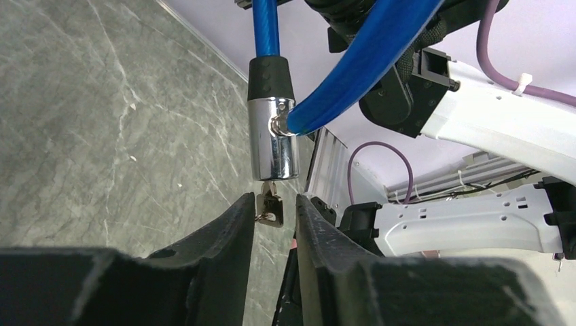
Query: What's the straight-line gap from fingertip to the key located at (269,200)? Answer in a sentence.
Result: Measured from the fingertips, the key located at (269,200) is 6 mm away.
